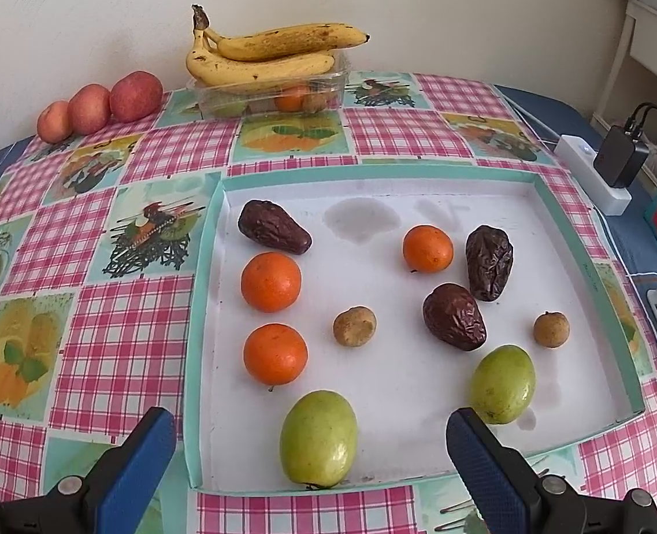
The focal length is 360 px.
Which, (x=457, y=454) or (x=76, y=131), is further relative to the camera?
(x=76, y=131)

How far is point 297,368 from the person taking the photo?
0.616ft

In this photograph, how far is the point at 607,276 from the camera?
0.260 m

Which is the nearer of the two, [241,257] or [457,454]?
[457,454]

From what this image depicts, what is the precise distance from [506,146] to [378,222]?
213mm

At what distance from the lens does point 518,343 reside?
0.218 m

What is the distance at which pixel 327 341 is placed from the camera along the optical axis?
21.9cm

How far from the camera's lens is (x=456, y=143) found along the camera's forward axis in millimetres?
353

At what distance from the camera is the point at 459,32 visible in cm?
44.1

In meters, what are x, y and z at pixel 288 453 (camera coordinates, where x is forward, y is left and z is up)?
(0.152, 0.019, -0.089)

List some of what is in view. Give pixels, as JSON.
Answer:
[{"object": "charger", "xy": [611, 165]}, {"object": "clear container", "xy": [218, 102]}]

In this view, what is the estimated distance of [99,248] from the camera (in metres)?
0.277

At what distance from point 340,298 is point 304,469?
4.71 inches

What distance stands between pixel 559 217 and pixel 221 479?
1.079ft

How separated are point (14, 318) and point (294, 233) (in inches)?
10.72

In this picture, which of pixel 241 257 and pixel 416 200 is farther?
pixel 416 200

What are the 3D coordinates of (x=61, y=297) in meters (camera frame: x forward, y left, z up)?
(0.244, 0.231, -0.019)

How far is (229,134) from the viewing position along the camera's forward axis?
37.0 cm
